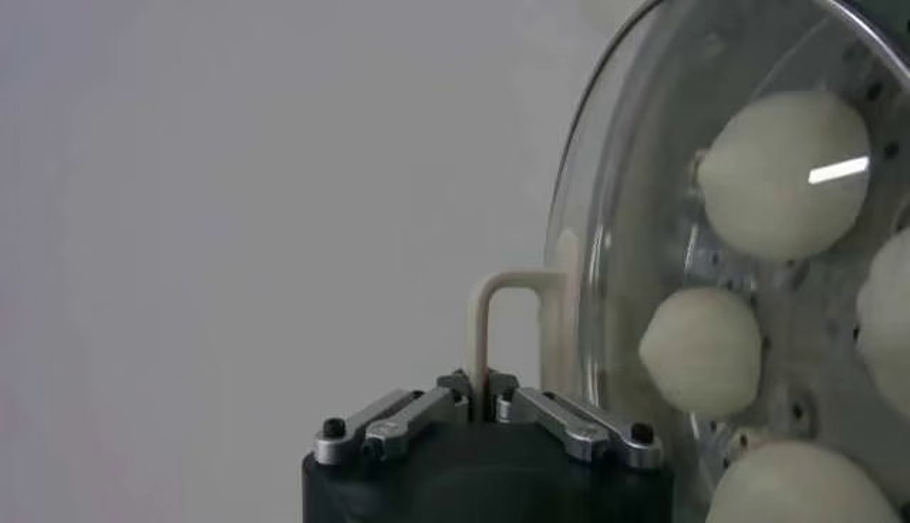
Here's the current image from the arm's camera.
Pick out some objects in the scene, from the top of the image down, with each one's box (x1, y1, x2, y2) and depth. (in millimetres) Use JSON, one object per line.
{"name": "white steamed bun", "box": [697, 91, 870, 262], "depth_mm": 202}
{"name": "white steamed bun", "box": [640, 289, 761, 416], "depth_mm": 253}

